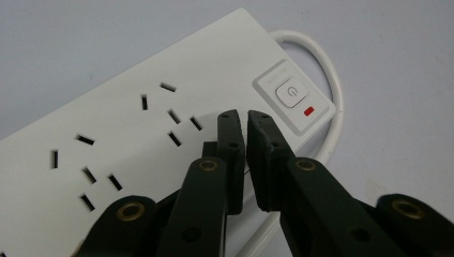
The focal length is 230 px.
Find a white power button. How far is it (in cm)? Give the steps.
Location: (292, 92)
Endpoints: (283, 83), (299, 101)
Apparent size = √((299 - 283)² + (101 - 83)²) = 24 px
Actual size ≈ 1.2 cm
Distance from the camera = focal length · actual size / apparent size = 230 · 1.2 / 24 = 11.5 cm
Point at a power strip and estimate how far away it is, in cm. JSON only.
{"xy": [112, 148], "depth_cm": 10.2}
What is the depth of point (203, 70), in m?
0.121
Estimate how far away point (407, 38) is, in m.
0.193
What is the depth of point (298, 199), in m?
0.064
